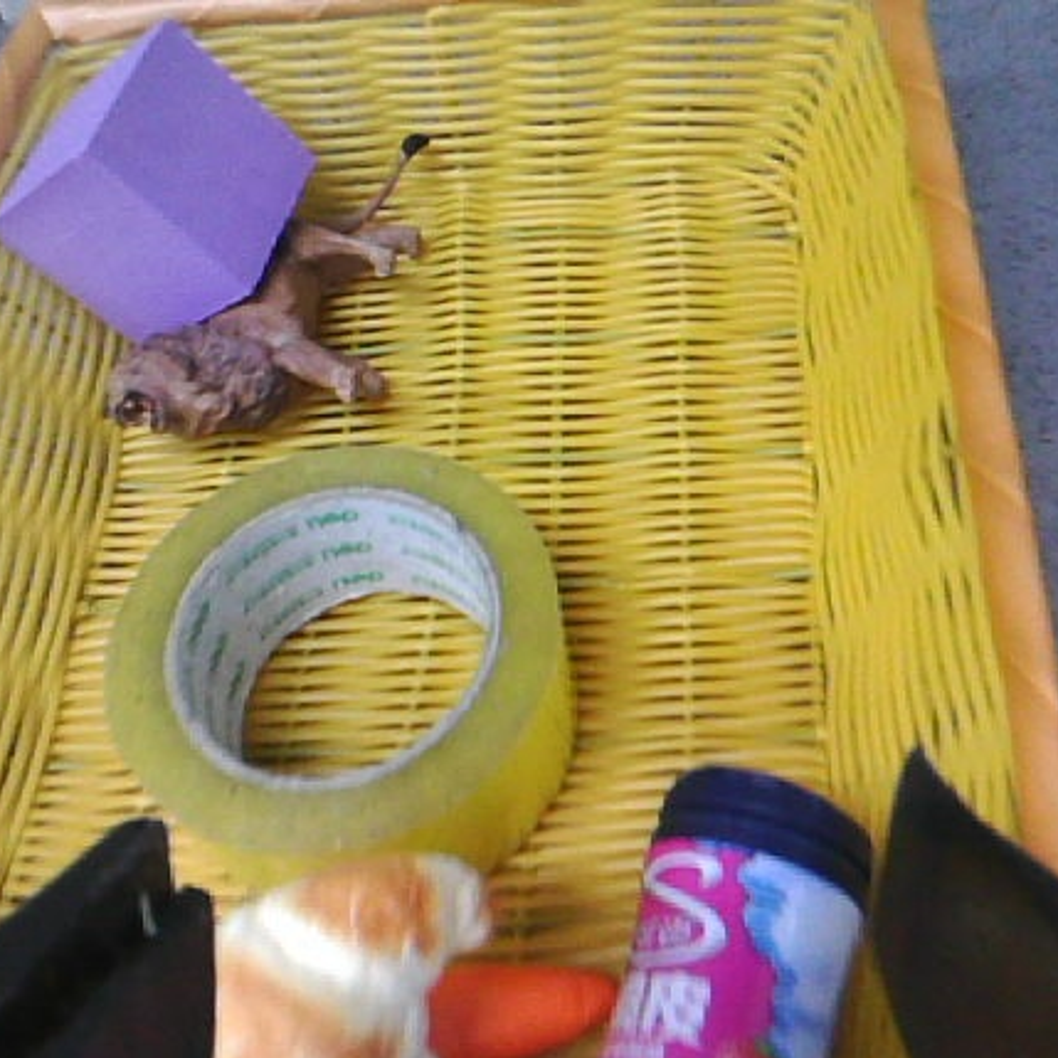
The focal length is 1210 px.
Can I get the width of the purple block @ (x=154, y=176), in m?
0.078 meters

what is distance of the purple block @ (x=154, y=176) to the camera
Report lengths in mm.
338 millimeters

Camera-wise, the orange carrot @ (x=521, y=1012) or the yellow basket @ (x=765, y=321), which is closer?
the orange carrot

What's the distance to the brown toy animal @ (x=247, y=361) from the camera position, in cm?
35.3 centimeters

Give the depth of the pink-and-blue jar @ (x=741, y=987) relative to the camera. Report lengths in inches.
9.5 inches

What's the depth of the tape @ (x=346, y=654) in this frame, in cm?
34.5 centimeters

